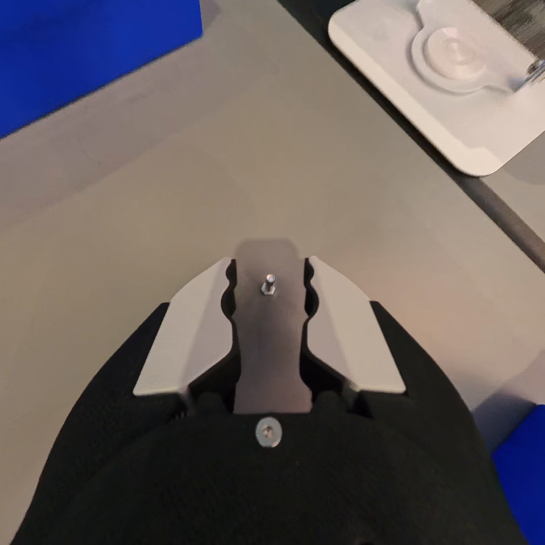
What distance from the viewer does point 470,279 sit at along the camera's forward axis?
19.1cm

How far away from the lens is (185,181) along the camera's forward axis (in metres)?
0.194

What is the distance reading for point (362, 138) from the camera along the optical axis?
0.213m

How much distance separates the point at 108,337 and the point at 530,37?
2368mm

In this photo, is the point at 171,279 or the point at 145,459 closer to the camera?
the point at 145,459

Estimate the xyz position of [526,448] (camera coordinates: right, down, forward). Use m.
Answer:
(0.167, 0.116, 0.150)

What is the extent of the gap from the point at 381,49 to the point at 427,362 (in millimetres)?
307

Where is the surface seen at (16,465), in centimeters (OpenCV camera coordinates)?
(-16.3, 12.3, 14.5)

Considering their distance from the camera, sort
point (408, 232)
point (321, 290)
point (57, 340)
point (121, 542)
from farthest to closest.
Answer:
point (408, 232) > point (57, 340) > point (321, 290) > point (121, 542)

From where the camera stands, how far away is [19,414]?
0.496 feet

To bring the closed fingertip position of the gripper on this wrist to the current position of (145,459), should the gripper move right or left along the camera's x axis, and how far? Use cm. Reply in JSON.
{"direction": "left", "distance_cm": 2.4}

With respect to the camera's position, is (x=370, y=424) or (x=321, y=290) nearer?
(x=370, y=424)

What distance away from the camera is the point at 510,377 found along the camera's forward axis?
0.176 m

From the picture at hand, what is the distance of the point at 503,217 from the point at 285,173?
7.86 inches

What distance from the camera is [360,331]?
80 mm

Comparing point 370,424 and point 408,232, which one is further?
point 408,232

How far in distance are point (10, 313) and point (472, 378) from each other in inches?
13.57

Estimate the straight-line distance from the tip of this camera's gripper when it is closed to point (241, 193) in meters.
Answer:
0.082

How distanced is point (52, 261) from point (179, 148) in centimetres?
13.4

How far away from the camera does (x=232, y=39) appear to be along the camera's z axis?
22.7 centimetres

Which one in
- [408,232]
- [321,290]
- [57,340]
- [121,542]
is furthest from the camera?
[408,232]

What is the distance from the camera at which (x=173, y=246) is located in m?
0.182

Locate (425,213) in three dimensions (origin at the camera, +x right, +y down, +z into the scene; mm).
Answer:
(135, -52, 202)

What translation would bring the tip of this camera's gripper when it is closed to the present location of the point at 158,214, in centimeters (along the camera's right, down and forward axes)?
(-9.2, -4.1, 4.1)

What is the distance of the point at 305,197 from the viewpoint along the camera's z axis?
198 mm

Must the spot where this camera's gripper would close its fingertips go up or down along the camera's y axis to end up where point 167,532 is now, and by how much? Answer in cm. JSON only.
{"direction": "down", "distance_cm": 4.9}

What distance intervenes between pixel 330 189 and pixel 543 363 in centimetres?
21.9
